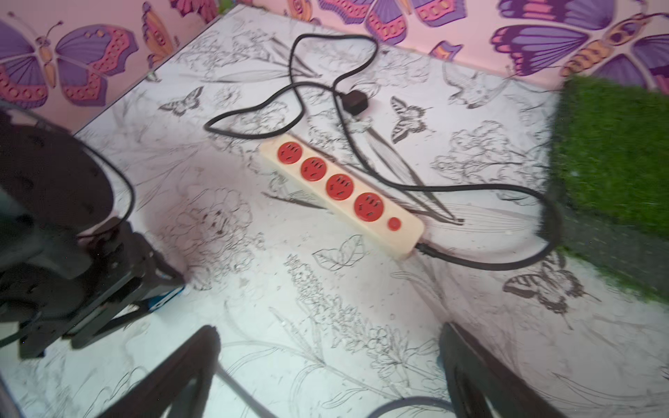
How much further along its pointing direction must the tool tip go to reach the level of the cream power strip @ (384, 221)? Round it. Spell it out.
eighteen centimetres

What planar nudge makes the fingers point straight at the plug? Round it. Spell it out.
right: four centimetres, up: six centimetres

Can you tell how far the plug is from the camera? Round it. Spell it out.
thirty-six centimetres

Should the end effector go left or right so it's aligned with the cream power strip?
right

